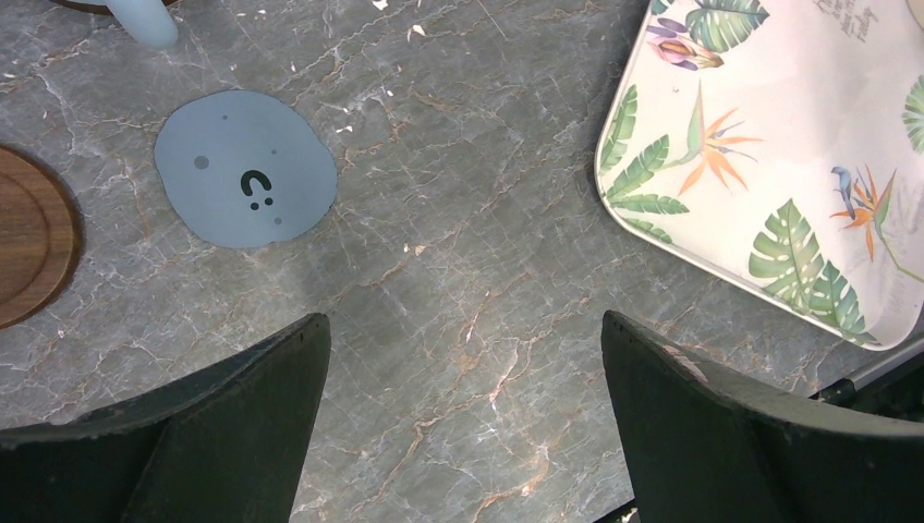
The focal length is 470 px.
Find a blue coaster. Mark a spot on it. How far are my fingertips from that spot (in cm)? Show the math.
Where the fingertips would meet: pixel (463, 322), depth ~ 14.9 cm
Blue coaster: pixel (242, 157), depth ~ 24.7 cm
Ahead = object depth - fingertip depth = 24.7 - 14.9 = 9.8 cm
Right of the fingertips ~ -11.8 cm
Down from the fingertips ~ -7.4 cm
Total distance = sqrt(ahead**2 + right**2 + down**2) = sqrt(9.8**2 + (-11.8)**2 + (-7.4)**2) = 17.0 cm
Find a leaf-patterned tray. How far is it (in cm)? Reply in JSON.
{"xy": [762, 146], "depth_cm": 33.6}
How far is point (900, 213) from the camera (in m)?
0.377
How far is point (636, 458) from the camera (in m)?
0.118
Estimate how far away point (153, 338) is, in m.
0.238
